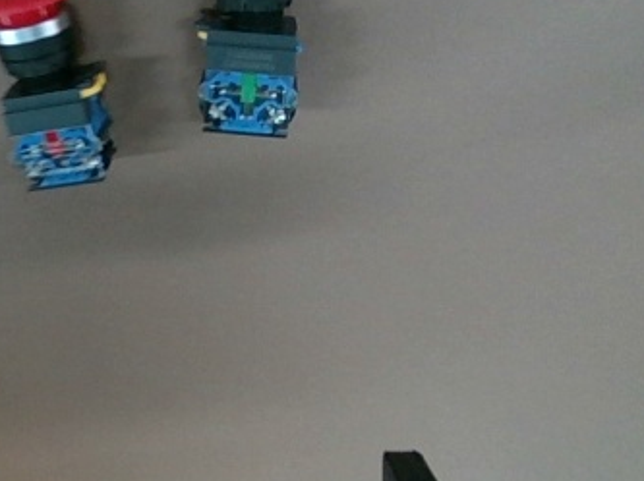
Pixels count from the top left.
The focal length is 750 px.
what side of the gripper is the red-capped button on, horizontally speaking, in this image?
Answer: left
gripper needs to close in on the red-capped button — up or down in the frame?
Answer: up
